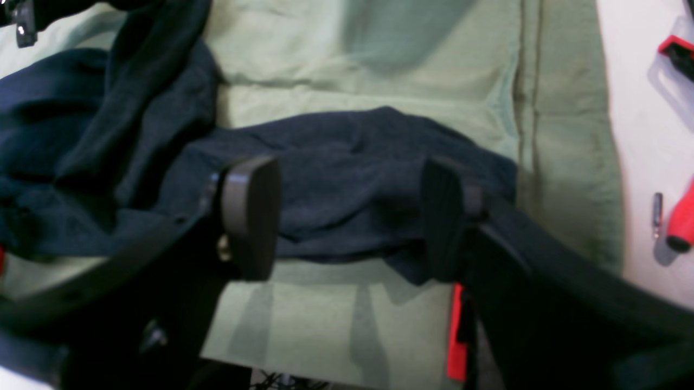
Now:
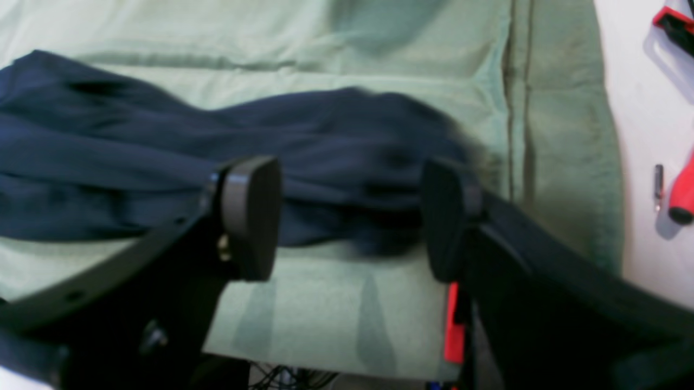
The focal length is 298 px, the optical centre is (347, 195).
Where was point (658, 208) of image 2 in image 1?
[656, 235]
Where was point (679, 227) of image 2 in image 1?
[676, 255]
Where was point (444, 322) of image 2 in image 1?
[448, 339]
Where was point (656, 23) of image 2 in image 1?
[662, 51]
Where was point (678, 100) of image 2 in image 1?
[680, 130]
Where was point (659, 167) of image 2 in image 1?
[659, 195]
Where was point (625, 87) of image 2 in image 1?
[629, 116]
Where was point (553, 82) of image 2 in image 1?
[560, 109]
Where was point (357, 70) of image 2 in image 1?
[370, 90]
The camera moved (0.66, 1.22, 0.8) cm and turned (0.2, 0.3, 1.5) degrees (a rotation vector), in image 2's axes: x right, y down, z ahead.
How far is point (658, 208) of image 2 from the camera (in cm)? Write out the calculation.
In image 1: (656, 235)
Lens distortion: small
Corrected for the turn = (656, 235) rotated by (-0.2, -0.3, -1.5) degrees = (654, 228)
Disparity in y = 228 - 208 = 20 px
Pixels from centre = 228 - 195 = 33 px
Depth = (focal length · move down - pixels from centre · move ahead) / disparity = (298 · 1.22 - 33 · 0.8) / 20 = (363.56 - 26.4) / 20 = 337.16 / 20 = 16.9 cm
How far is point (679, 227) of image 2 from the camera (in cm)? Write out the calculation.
In image 1: (676, 255)
Lens distortion: too large to triangulate
Depth ≈ 16.8 cm
